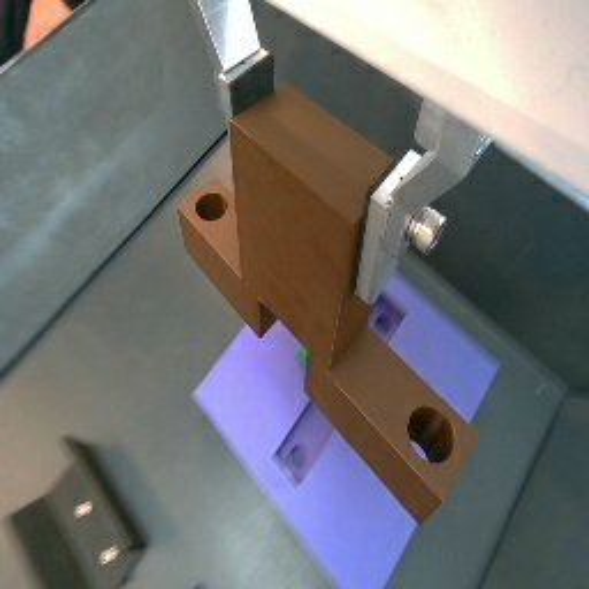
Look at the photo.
| the spot at (314, 537) vs the spot at (81, 143) closest | The spot at (314, 537). |
| nearer the camera, the spot at (431, 327) or the spot at (47, 268) | The spot at (431, 327). |
| depth of the spot at (557, 371) | 40.8 centimetres. |
| camera-to-spot at (318, 452) distance | 37.6 centimetres. |
| range to the spot at (454, 205) | 41.0 centimetres. |
